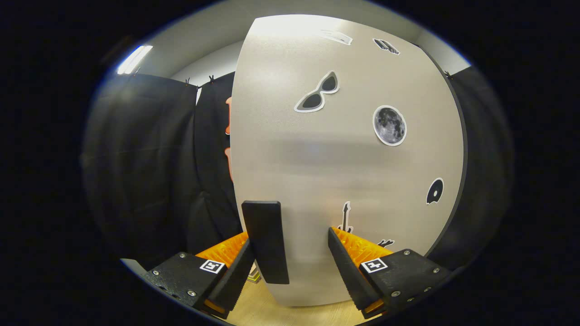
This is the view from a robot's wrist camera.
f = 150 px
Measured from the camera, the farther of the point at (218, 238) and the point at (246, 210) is the point at (218, 238).
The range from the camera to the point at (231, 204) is 0.942 metres.
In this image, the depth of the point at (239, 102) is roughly 0.130 metres.
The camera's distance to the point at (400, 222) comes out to 0.132 metres.
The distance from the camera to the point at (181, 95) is 0.723 metres.
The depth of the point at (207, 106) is 0.867 metres.
